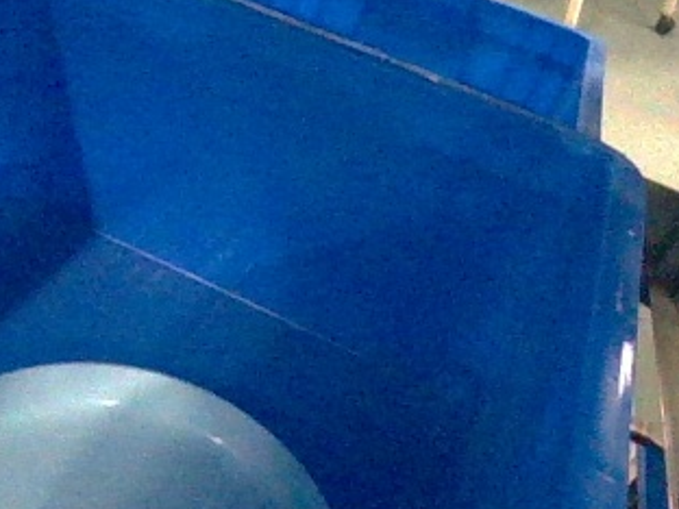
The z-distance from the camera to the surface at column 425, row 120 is forty-two centimetres.
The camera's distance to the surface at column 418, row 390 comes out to forty-nine centimetres.
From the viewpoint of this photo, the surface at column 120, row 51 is forty-five centimetres away.
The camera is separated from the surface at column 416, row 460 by forty-four centimetres.
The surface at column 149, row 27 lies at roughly forty-four centimetres from the camera.
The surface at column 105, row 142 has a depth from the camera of forty-eight centimetres.
